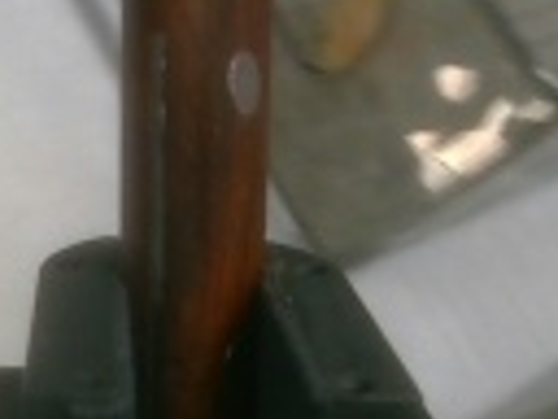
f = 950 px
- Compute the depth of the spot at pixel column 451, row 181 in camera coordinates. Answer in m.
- 0.202 metres
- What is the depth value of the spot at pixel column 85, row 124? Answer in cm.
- 21.7 centimetres
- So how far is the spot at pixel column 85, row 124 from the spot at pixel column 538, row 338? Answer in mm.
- 130 millimetres
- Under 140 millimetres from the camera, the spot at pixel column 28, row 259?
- no
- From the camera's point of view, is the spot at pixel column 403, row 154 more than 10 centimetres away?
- yes
